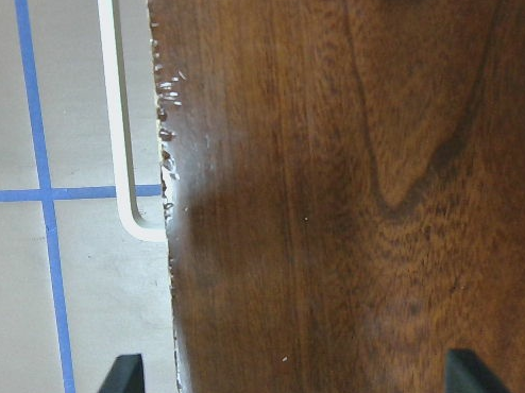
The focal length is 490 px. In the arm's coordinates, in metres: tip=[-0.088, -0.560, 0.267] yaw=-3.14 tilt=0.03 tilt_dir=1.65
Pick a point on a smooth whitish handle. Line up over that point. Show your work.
Smooth whitish handle: at (117, 88)
Going straight down, the gripper lands at: (281, 295)
Offset right in the image ≈ -0.081 m
Offset up in the image ≈ 0.095 m
Image right, in the arm's axes = (cos(yaw), sin(yaw)) = (cos(-3.14), sin(-3.14)) = (-1.000, -0.002)
Image up, in the arm's axes = (-sin(yaw), cos(yaw)) = (0.002, -1.000)
Move = offset right · image right + offset up · image up = -0.081 · (-1.000, -0.002) + 0.095 · (0.002, -1.000) = (0.081, -0.095) m
Goal = tip + move = (-0.088, -0.560) + (0.081, -0.095) = (-0.007, -0.655) m
Distance to move = √(0.081² + (-0.095)²) = 0.125 m
Already lined up (within 0.02 m)? 0.125 ≥ 0.02, so no
